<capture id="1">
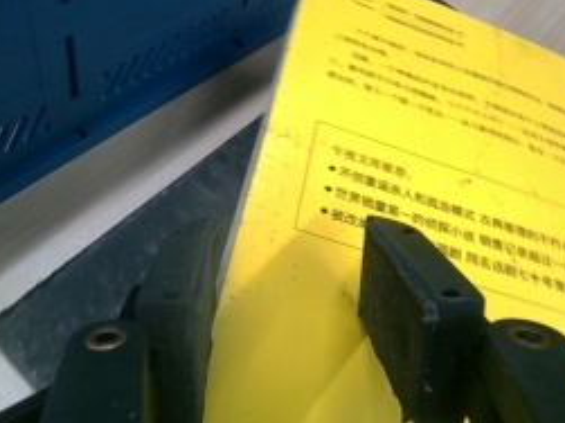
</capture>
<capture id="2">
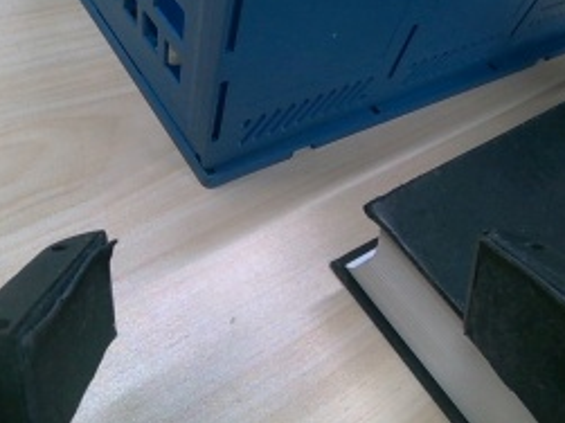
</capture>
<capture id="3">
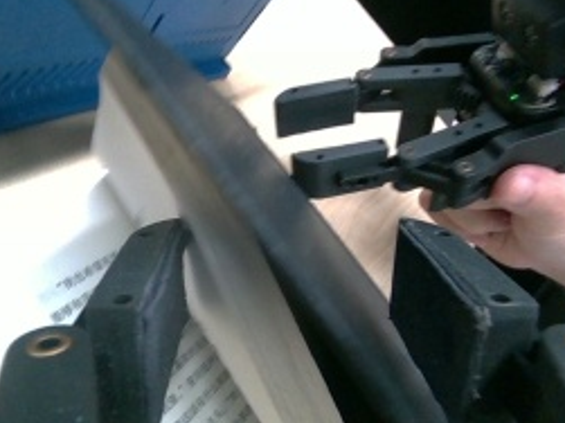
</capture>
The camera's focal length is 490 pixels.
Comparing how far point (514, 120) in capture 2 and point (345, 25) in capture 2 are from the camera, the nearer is point (345, 25) in capture 2.
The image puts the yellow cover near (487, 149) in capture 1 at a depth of 14cm.
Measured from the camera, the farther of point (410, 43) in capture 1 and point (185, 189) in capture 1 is point (410, 43) in capture 1.
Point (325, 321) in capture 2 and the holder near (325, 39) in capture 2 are 9cm apart.
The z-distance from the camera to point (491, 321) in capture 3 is 7cm.
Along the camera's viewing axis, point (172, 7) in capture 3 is 20cm out.
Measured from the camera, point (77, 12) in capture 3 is 16cm away.
